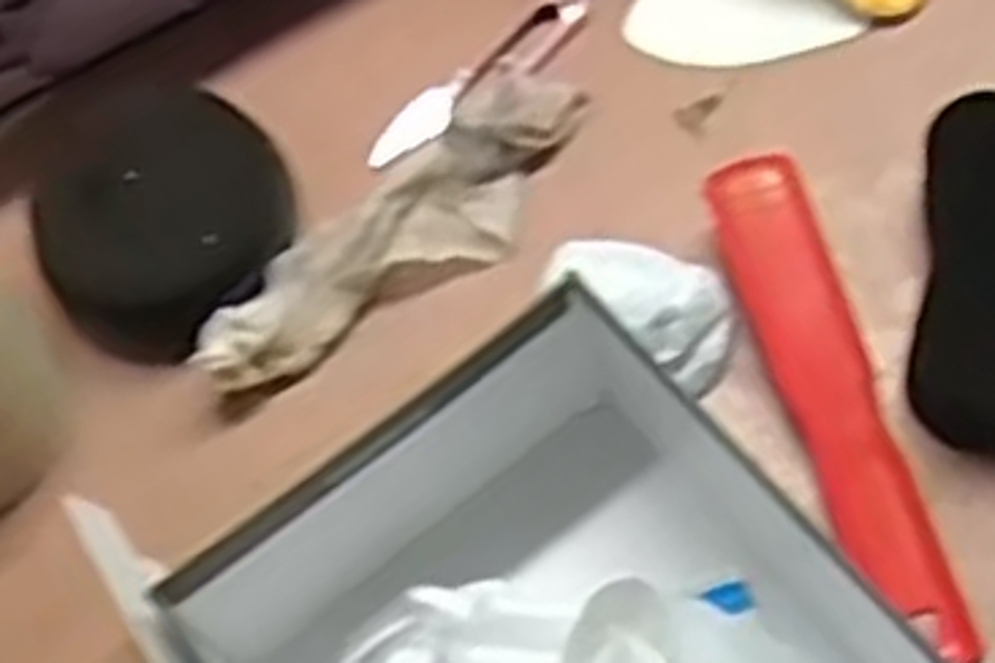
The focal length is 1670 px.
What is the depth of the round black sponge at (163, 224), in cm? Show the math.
Edges: (66, 313), (265, 131)
Actual size ≈ 9.7 cm
Size in the image = √((265 − 66)² + (313 − 131)²) = 270 px
Distance = focal length × actual size / size in the image = 1670 × 9.7 / 270 = 60.0 cm
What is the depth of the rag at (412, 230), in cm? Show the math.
Edges: (228, 396), (581, 89)
Actual size ≈ 17.1 cm
Size in the image = √((581 − 228)² + (396 − 89)²) = 468 px
Distance = focal length × actual size / size in the image = 1670 × 17.1 / 468 = 61.0 cm
